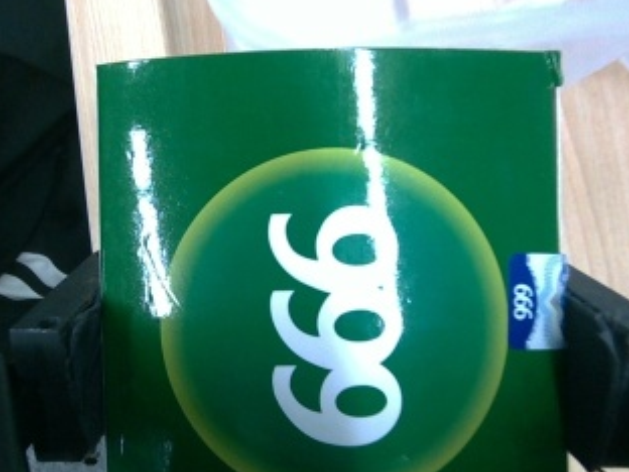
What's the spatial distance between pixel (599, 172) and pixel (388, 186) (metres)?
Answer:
~0.236m
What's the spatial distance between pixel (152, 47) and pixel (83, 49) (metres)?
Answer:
~0.035m
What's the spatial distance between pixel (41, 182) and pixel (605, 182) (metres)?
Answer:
~0.345m
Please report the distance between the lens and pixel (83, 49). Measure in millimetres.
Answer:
~218mm
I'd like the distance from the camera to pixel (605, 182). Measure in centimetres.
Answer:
~25.0cm
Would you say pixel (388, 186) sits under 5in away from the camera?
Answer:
Yes
